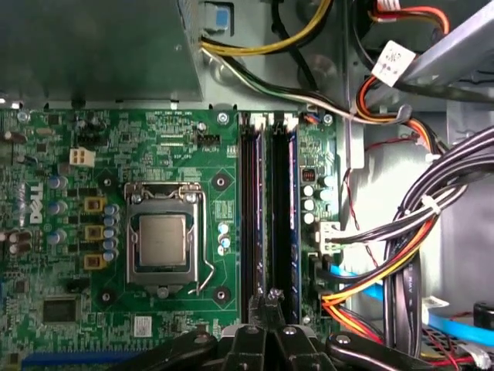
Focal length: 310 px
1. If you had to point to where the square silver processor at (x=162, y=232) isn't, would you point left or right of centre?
Right.
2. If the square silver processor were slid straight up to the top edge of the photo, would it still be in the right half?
No.
